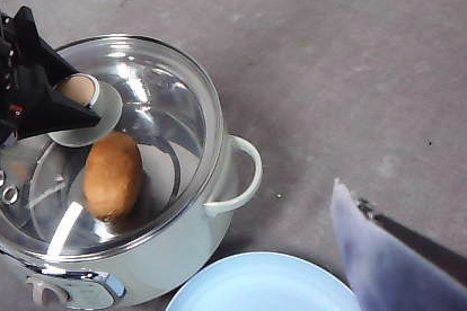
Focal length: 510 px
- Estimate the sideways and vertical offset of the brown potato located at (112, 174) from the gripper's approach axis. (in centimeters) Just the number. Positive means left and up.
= 4.5, -15.5
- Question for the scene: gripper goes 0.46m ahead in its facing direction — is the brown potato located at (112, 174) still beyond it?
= no
